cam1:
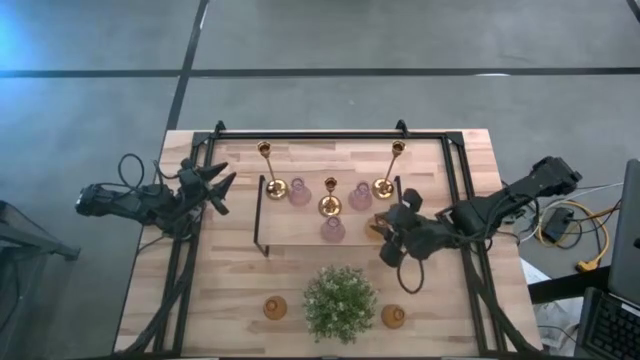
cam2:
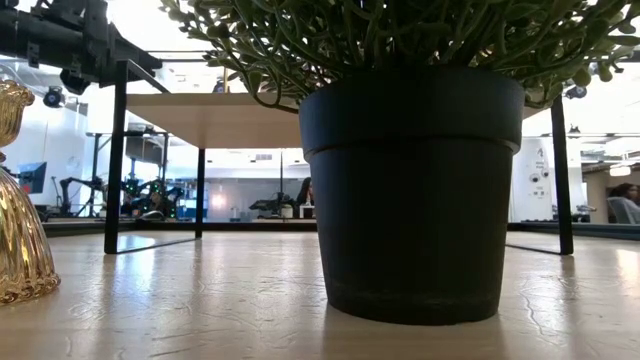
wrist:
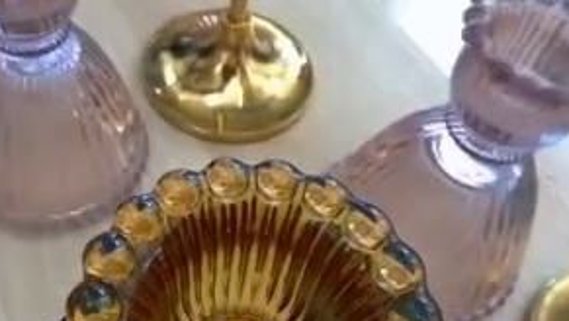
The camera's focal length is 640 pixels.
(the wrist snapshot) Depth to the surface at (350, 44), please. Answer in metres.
0.274 m.
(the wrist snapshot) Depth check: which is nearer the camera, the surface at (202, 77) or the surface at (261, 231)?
The surface at (261, 231).
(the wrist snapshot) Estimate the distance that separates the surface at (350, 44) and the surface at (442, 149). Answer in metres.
0.106 m.
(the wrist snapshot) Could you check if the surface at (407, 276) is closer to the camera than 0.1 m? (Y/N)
Y.
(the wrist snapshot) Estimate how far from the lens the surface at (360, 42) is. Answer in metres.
0.276 m.
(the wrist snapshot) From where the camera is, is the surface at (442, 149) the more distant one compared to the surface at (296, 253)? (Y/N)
Y.
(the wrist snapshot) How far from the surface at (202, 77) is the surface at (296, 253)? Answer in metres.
0.162 m.
